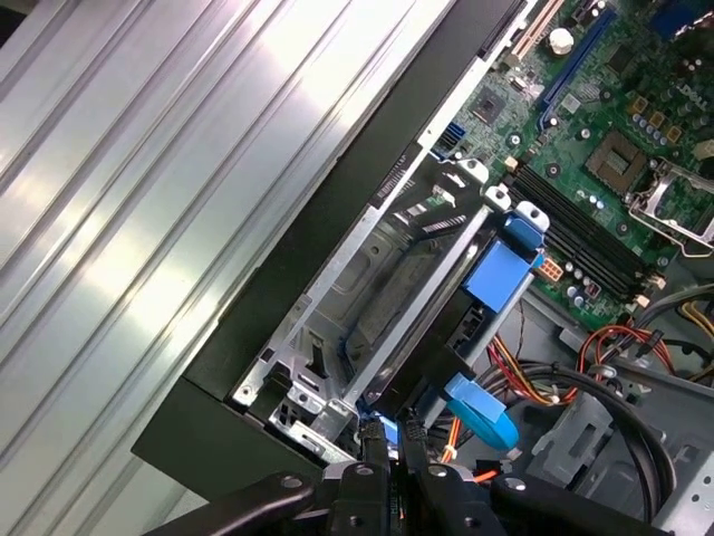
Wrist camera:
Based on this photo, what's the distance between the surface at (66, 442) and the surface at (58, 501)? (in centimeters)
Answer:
About 5 cm apart.
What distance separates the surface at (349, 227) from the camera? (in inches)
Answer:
7 in, roughly.
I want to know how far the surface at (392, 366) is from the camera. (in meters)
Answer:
It's roughly 0.20 m from the lens.
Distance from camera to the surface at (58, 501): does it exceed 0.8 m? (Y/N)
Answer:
N
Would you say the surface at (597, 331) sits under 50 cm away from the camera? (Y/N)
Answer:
Y
